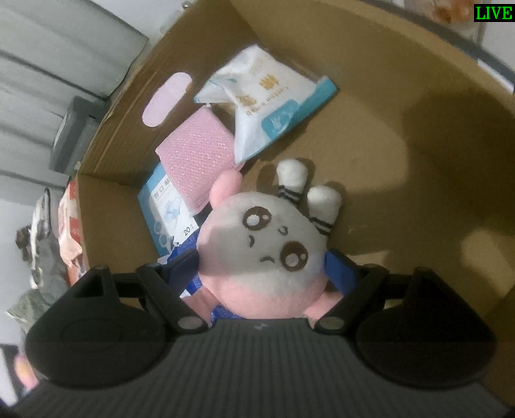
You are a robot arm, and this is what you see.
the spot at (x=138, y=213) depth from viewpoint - 24 centimetres
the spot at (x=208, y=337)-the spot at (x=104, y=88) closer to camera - The spot at (x=208, y=337)
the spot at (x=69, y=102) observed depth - 147 centimetres
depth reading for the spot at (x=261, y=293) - 11 centimetres
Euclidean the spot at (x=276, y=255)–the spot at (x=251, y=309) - 3 centimetres
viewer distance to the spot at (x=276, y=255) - 11 centimetres
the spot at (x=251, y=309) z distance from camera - 11 centimetres
